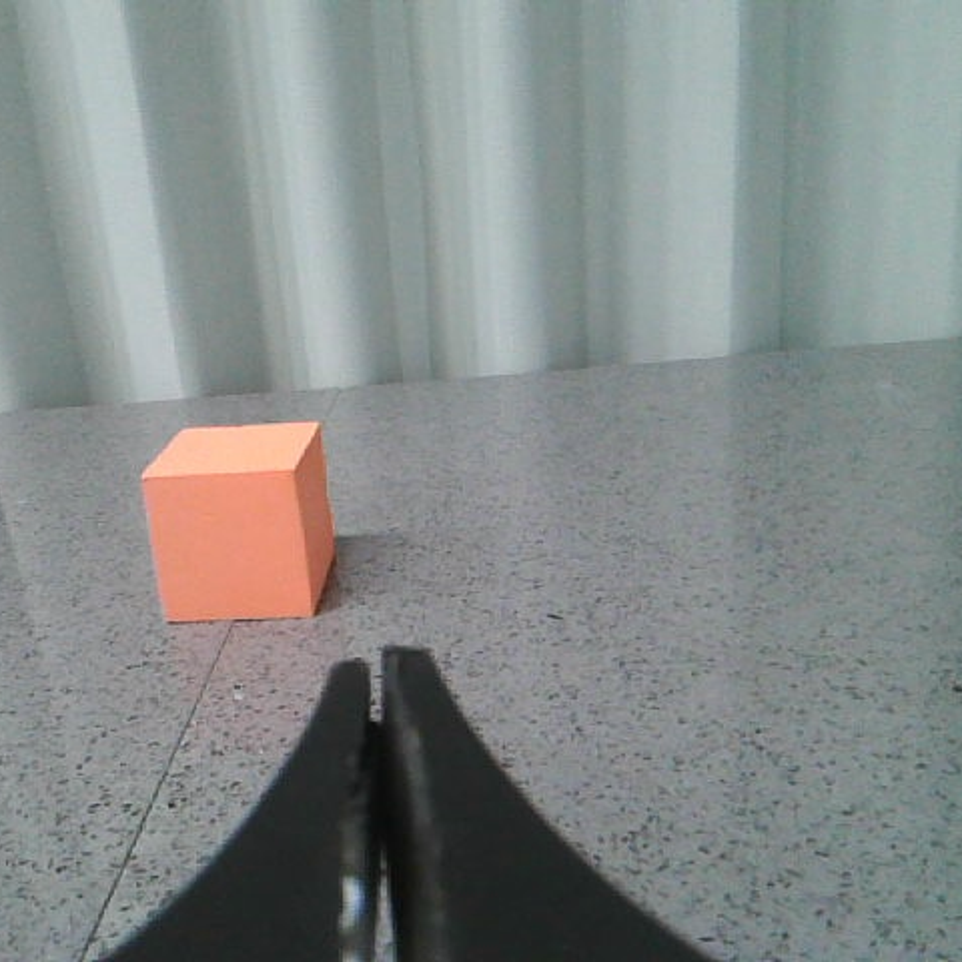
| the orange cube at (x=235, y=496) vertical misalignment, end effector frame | down: 7.3 centimeters |
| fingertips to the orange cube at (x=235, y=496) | 26.1 centimeters |
